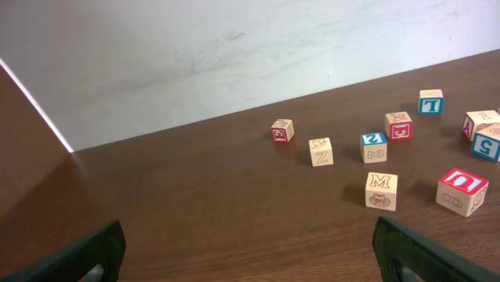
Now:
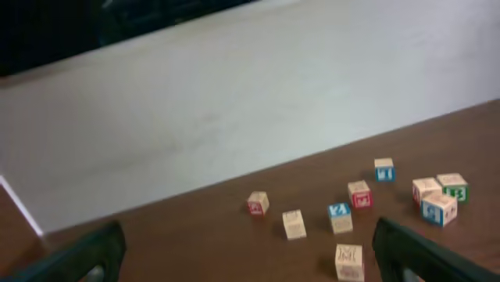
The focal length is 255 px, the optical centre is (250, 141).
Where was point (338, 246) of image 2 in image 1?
[370, 174]
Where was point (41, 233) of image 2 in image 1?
[72, 150]
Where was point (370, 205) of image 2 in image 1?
[409, 137]
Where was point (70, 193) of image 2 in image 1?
[94, 114]
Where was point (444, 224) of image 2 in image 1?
[498, 160]
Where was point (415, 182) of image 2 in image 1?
[469, 114]
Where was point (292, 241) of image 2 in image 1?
[318, 168]
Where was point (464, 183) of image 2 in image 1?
out of view
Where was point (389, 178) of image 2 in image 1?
[435, 110]
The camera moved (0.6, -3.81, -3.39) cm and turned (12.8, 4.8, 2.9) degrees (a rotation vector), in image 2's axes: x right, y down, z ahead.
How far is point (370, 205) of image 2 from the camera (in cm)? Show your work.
Same point in image 1: (409, 137)
Lens distortion: small
With the camera's turn undone = (409, 137) rotated by (-12.8, -4.8, -2.9) degrees = (384, 186)
Shift in y = 186 - 205 = -19 px
Pixels from centre = 186 - 141 = 45 px
Depth = (focal length × move down - pixels from centre × move ahead) / shift = (255 × (-3.81) - 45 × (-3.39)) / (-19) = (-971.55 - (-152.55)) / (-19) = -819 / (-19) = 43.1 cm
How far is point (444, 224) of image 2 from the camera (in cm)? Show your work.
Same point in image 1: (498, 160)
Lens distortion: small
With the camera's turn undone = (498, 160) rotated by (-12.8, -4.8, -2.9) degrees = (469, 204)
Shift in x = 469 - 444 = 25 px
Pixels from centre = 469 - 250 = 219 px
Depth = (focal length × move right - pixels from centre × move ahead) / shift = (255 × 0.6 - 219 × (-3.39)) / 25 = (153 - (-742.41)) / 25 = 895.41 / 25 = 35.8 cm
